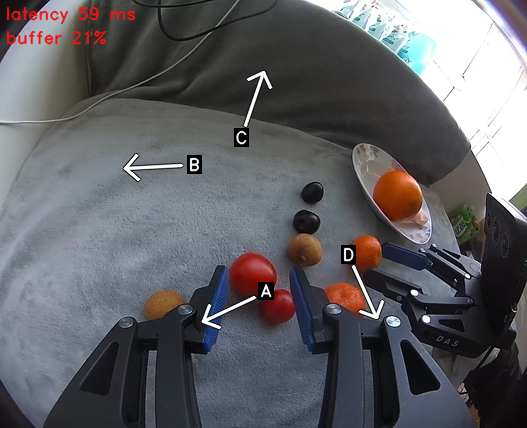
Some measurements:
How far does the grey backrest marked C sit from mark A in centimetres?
29
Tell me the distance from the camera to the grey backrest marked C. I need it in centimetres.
23
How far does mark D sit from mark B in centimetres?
28
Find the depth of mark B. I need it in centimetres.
16
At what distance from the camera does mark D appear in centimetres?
16
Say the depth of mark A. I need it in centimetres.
7
